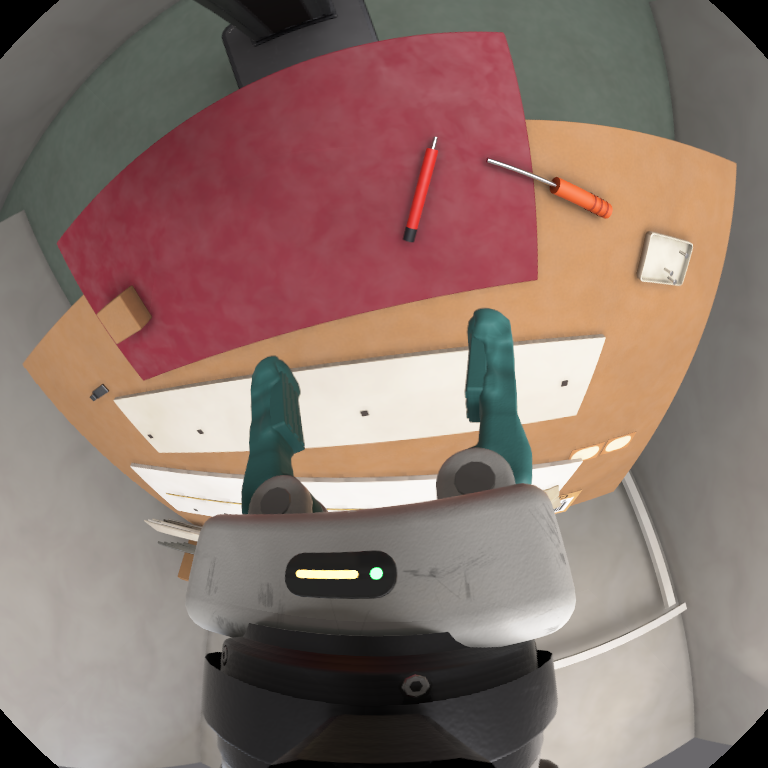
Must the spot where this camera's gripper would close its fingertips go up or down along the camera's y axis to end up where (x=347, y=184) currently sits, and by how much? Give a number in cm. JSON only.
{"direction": "up", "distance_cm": 25.2}

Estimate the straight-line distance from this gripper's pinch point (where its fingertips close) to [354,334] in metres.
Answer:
0.404

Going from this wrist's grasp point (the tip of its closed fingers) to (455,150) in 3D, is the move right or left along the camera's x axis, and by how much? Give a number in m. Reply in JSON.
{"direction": "right", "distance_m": 0.096}

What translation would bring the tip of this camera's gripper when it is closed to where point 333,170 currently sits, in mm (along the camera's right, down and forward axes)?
(-64, -268, 204)

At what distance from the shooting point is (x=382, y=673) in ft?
0.080

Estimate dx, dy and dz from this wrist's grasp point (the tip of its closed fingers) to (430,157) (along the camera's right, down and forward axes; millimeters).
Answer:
(61, -272, 182)

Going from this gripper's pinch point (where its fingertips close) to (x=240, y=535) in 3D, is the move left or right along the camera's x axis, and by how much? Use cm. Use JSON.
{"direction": "left", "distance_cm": 2.5}

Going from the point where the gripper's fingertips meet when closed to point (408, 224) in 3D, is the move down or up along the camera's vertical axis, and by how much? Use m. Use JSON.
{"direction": "up", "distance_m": 0.203}

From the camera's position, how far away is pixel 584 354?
0.529 metres

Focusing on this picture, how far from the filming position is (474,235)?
1.282 feet

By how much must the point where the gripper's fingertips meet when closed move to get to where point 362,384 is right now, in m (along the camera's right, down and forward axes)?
(-0.038, 0.014, 0.455)

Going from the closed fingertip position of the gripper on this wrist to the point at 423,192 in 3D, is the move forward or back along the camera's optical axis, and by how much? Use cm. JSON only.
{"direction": "forward", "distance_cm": 21.5}

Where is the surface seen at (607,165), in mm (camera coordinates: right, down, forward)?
(347, -339, 291)

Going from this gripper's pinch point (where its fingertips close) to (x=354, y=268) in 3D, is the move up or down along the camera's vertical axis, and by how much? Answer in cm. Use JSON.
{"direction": "up", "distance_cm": 15.9}

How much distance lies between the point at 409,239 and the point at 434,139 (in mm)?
145

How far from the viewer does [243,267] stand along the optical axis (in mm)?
415

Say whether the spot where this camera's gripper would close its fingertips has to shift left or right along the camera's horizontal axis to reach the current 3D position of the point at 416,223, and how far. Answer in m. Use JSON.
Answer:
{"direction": "right", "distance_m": 0.047}

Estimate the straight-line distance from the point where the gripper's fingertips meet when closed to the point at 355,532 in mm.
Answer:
85
